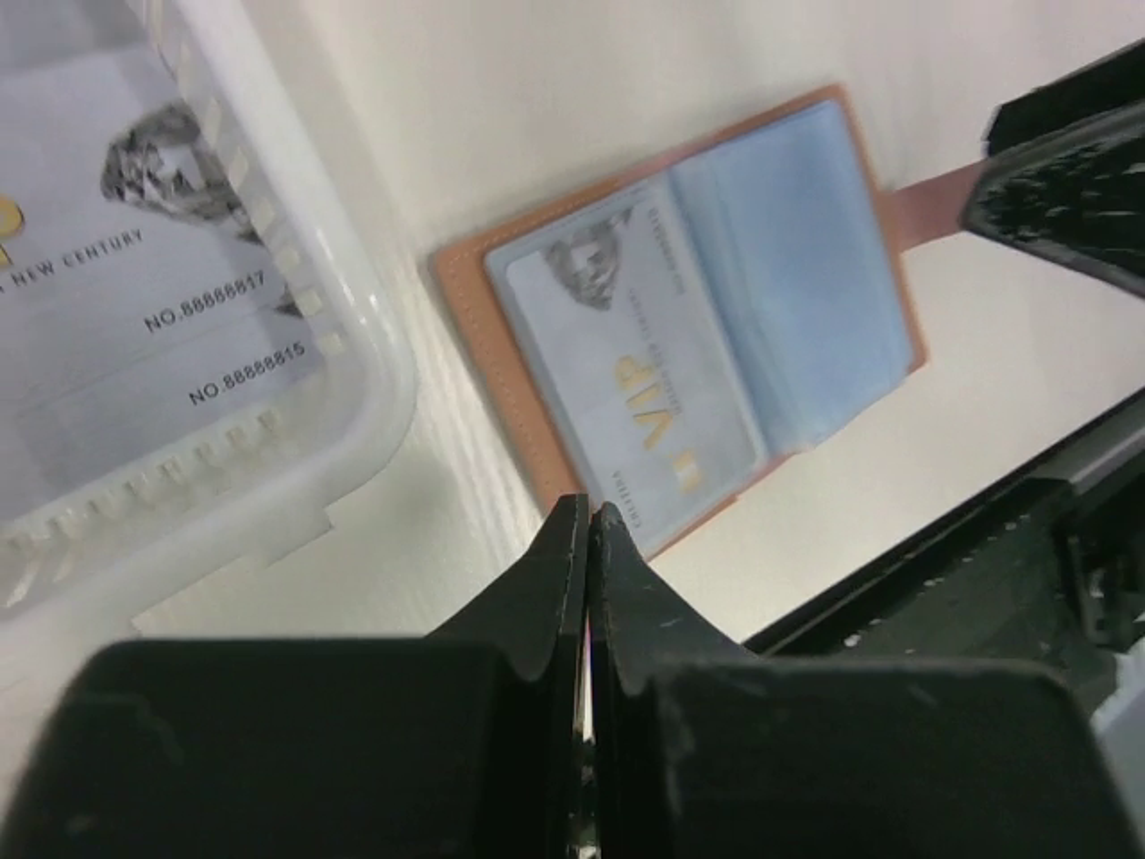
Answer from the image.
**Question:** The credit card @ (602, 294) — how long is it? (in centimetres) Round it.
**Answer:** 9 centimetres

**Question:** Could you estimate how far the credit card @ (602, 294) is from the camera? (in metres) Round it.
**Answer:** 0.19 metres

